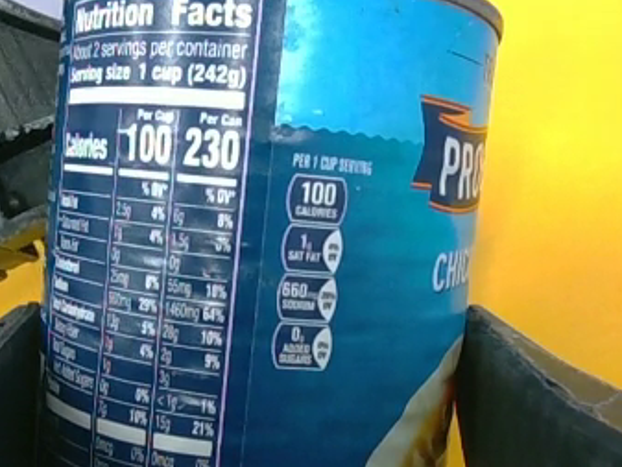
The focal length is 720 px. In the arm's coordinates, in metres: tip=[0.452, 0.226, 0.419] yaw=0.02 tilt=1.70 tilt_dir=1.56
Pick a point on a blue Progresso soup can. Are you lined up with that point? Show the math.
Blue Progresso soup can: pixel (268, 157)
Going straight down, the gripper lands at: (252, 325)
Gap right in the picture ≈ 0.017 m
Gap up in the picture ≈ -0.016 m, ignoring height (the point only appears above the landing spot because of the viewpoint)
Picture right, in the arm's axes = (cos(yaw), sin(yaw)) = (cos(0.02), sin(0.02)) = (1.000, 0.020)
Picture up, in the arm's axes = (-sin(yaw), cos(yaw)) = (-0.020, 1.000)
Move = gap right × picture right + gap up × picture up = 0.017 × (1.000, 0.020) + (-0.016) × (-0.020, 1.000) = (0.017, -0.016) m
New position = tip + move = (0.452, 0.226) + (0.017, -0.016) = (0.469, 0.210) m
Length of the move = √(0.017² + (-0.016)²) = 0.023 m
Lined up (within 0.02 m)? 0.023 ≥ 0.02, so no
